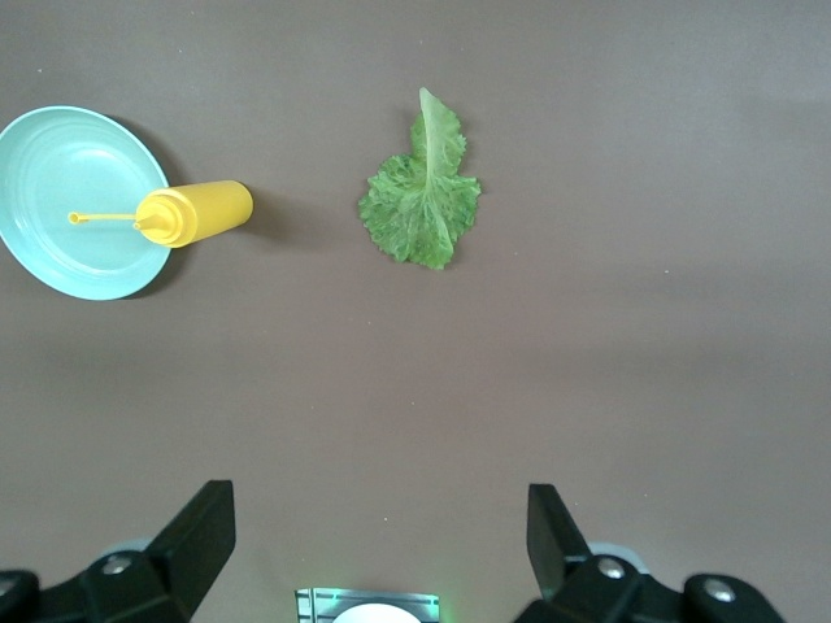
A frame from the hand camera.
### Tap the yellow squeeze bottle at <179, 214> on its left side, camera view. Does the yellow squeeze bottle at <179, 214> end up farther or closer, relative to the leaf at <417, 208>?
closer

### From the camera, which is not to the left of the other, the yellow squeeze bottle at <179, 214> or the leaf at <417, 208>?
the leaf

